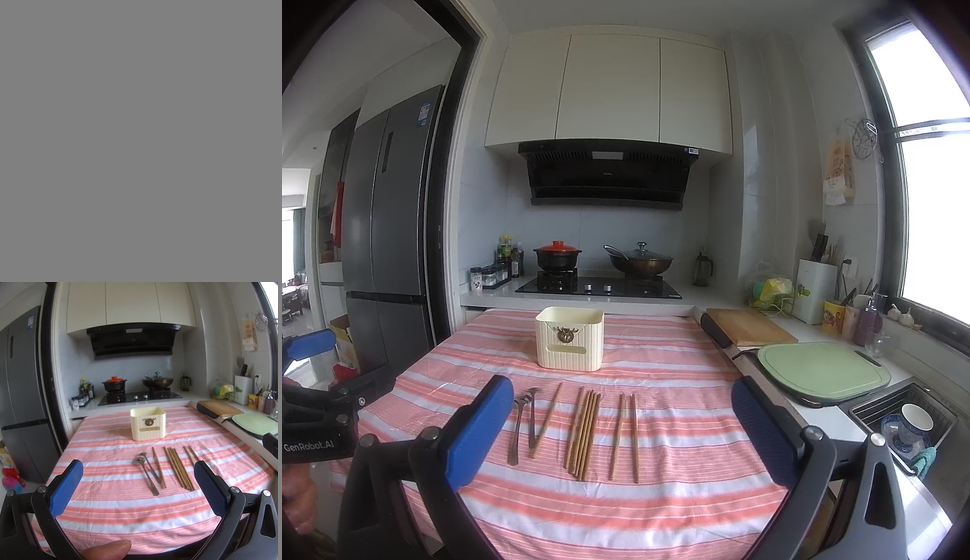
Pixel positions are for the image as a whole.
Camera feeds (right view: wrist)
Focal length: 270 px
I'm trying to figure out if the cream ribbed box near (570, 339) or the metal spoon near (515, 430) is closer to the camera. Which? metal spoon
Camera distance of the point at (593, 245)? (in centimeters) Leave out the unit. 157.9
distance camera the pink-striped tablecloth near (669, 361)
(in centimeters) Leave out the unit. 69.2
What's the straight distance from the point at (618, 465) over to the metal spoon near (515, 430)? (in centimeters) Leave out the unit. 18.8
Can you measure the pink-striped tablecloth near (669, 361) to the cream ribbed box near (570, 339)? (in centimeters) Leave out the unit. 27.4
